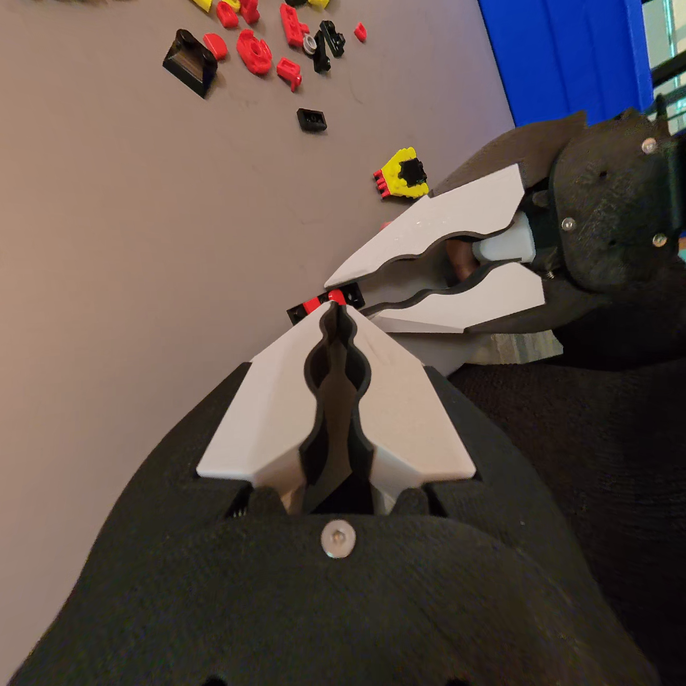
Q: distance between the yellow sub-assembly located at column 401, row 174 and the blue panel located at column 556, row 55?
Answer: The real-world distance between the yellow sub-assembly located at column 401, row 174 and the blue panel located at column 556, row 55 is approximately 0.276 m.
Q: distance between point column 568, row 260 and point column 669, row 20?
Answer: The real-world distance between point column 568, row 260 and point column 669, row 20 is approximately 6.239 m.
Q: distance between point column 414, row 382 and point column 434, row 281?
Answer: The real-world distance between point column 414, row 382 and point column 434, row 281 is approximately 0.150 m.
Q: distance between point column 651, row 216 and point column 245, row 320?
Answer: The real-world distance between point column 651, row 216 and point column 245, row 320 is approximately 0.187 m.
